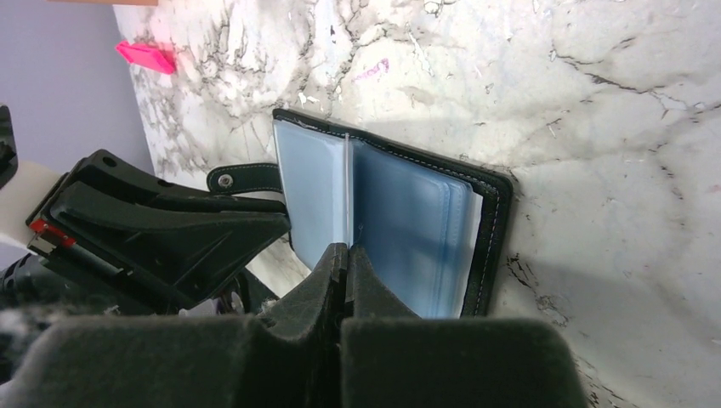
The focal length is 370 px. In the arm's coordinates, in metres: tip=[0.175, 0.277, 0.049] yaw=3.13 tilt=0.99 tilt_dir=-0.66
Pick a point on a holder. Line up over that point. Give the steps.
Holder: pixel (417, 225)
Spot straight below the gripper: (405, 232)
Gap right in the picture ≈ 0.008 m
Gap up in the picture ≈ 0.006 m
Picture right, in the arm's axes = (cos(yaw), sin(yaw)) = (cos(3.13), sin(3.13)) = (-1.000, 0.012)
Picture up, in the arm's axes = (-sin(yaw), cos(yaw)) = (-0.012, -1.000)
Move = gap right × picture right + gap up × picture up = 0.008 × (-1.000, 0.012) + 0.006 × (-0.012, -1.000) = (-0.008, -0.006) m
Target = tip + move = (0.175, 0.277) + (-0.008, -0.006) = (0.167, 0.271) m
Distance to move = √((-0.008)² + (-0.006)²) = 0.010 m
Lined up already (within 0.02 m)? 0.010 < 0.02, so yes
